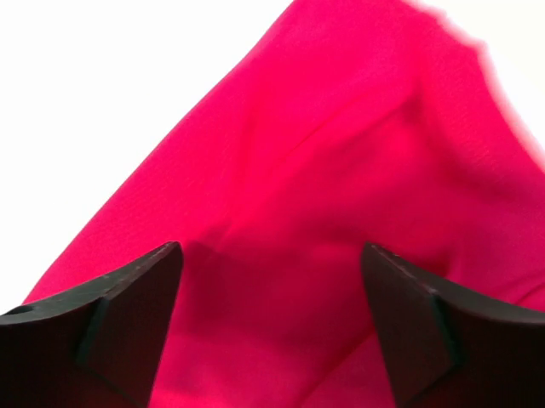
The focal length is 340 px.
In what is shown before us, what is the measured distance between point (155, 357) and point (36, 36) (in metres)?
0.19

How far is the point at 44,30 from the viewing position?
191 millimetres

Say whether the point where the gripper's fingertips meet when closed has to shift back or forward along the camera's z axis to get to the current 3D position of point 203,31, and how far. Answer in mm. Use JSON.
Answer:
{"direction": "forward", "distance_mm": 23}

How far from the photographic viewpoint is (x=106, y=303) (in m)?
0.08

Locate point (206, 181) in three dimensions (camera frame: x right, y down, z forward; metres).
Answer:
(-0.027, -0.009, 0.145)

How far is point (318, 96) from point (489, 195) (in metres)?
0.08

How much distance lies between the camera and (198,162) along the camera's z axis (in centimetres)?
14.5

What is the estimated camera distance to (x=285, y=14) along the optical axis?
0.496 feet

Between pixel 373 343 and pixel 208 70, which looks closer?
pixel 373 343

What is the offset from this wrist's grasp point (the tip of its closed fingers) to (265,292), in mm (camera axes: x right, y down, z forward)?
(-2, 19, 1)

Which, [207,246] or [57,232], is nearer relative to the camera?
[207,246]

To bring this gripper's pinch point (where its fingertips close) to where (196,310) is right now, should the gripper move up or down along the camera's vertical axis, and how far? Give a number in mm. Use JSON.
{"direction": "down", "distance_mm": 28}

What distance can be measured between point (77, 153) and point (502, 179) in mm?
208

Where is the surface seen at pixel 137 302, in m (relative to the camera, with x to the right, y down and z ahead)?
(-0.041, 0.031, 0.103)

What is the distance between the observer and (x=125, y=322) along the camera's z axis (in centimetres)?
9.5

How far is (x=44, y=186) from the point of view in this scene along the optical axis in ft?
0.62

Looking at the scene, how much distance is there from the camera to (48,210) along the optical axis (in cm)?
18.9

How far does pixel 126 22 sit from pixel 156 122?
5.9 cm

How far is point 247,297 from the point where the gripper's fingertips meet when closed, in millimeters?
24

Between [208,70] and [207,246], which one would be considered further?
[208,70]

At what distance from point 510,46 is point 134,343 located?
188 mm

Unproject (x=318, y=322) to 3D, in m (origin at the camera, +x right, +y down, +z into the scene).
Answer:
(0.021, 0.053, 0.148)

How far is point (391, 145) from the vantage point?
0.460 ft

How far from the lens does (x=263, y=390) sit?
148mm

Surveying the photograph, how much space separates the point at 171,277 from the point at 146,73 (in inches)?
4.38
